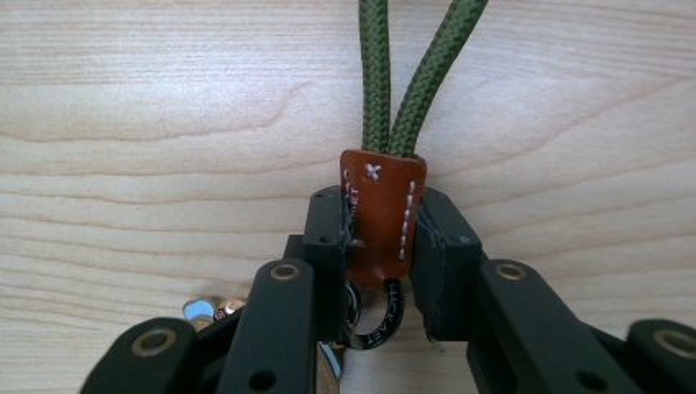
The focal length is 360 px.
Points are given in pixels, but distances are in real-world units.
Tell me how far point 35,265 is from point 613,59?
7.91 inches

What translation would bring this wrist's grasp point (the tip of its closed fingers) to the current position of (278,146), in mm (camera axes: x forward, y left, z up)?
(2, 31, 22)

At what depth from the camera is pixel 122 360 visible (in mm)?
52

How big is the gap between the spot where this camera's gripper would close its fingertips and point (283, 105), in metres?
0.046

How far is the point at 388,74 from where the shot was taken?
0.081 metres

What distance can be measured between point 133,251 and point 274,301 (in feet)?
0.282

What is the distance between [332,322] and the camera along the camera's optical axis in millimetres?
77

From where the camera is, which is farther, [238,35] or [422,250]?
[238,35]

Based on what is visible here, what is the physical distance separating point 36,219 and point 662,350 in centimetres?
17.4

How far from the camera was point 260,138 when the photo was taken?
0.115 meters

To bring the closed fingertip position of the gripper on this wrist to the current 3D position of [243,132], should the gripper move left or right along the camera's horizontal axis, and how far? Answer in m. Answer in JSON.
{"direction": "left", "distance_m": 0.042}

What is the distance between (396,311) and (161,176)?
0.290ft

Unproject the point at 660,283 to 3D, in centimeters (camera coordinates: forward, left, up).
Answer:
(10.4, -9.2, -2.5)

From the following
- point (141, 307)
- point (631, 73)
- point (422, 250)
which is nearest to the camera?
point (422, 250)

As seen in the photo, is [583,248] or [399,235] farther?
[583,248]

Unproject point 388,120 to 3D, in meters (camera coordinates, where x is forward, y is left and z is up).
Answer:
(0.083, -0.010, 0.018)

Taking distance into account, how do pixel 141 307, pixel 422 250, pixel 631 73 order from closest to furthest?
pixel 422 250, pixel 631 73, pixel 141 307

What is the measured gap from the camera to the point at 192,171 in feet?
0.387

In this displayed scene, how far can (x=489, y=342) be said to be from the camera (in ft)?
0.228

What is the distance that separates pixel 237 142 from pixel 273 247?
3.6 centimetres

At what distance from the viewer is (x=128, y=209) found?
0.399 ft

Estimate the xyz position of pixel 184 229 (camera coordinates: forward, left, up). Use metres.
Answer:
(0.120, 0.055, -0.011)

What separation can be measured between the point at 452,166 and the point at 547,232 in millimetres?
35

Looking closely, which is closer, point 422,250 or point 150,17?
point 422,250

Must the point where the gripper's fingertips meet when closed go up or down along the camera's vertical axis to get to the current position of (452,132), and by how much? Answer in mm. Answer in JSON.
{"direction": "up", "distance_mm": 26}

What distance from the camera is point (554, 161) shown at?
10.5 centimetres

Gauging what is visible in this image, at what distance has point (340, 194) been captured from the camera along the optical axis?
0.293ft
